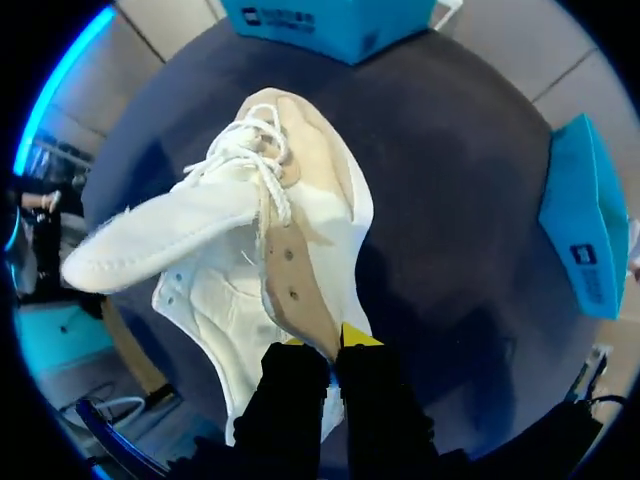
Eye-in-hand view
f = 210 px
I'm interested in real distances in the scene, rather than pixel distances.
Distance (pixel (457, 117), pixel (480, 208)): 0.153 meters
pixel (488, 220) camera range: 0.237 meters
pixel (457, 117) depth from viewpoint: 0.247 meters
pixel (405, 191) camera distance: 0.243 meters
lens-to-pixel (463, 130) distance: 0.245 meters
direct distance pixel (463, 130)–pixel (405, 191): 0.159 meters
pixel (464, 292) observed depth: 0.234 meters
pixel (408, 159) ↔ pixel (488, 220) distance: 0.143 meters
